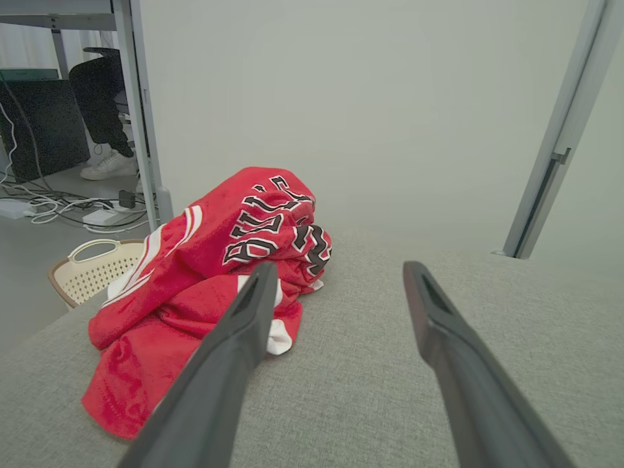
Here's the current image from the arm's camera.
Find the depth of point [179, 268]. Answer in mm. ~260 millimetres.
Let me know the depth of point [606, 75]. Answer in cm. ~52.9 centimetres.
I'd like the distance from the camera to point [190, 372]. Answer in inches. ~2.7 inches.
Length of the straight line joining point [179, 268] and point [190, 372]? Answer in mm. ~206 millimetres.
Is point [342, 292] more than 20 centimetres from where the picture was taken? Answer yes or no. Yes.
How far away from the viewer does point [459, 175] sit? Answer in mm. ~694 millimetres.
